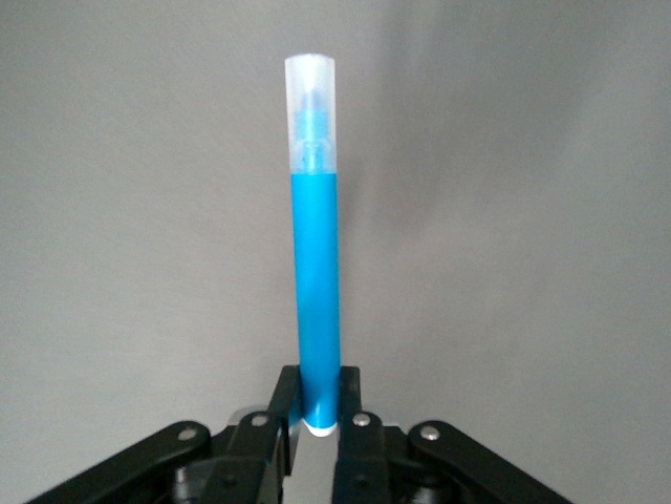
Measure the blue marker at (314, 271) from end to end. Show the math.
True span ≈ 13.0 cm
Endpoints: (309, 54), (318, 434)
Span in the image = √((318 - 309)² + (434 - 54)²) = 380 px
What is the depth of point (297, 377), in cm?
15.2
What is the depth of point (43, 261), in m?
0.24
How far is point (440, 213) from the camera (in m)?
0.25
